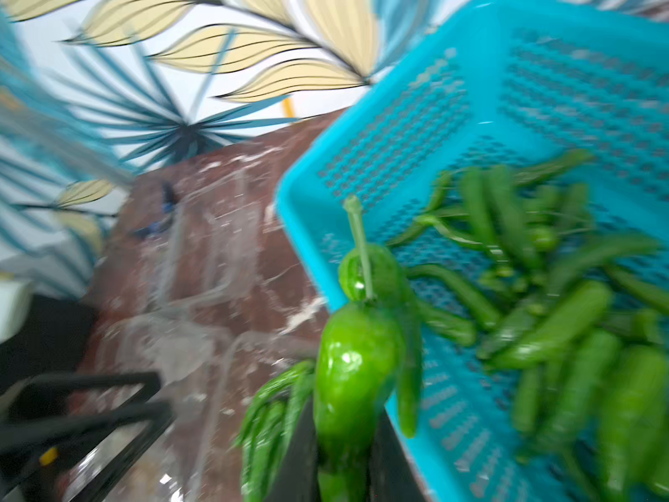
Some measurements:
point <478, 298> z distance from camera (inches) = 9.2
distance from camera to point <353, 441> (inches) = 2.7
range the pepper at pixel <355, 369> to point <98, 370> (inches) = 23.6
farther item, the pepper at pixel <355, 369> vs point <98, 370> = point <98, 370>
Euclidean point <287, 225>–point <11, 353> (inches) = 19.6
point <488, 118> z-depth (inches) = 12.4
point <287, 225> z-depth (inches) = 10.1
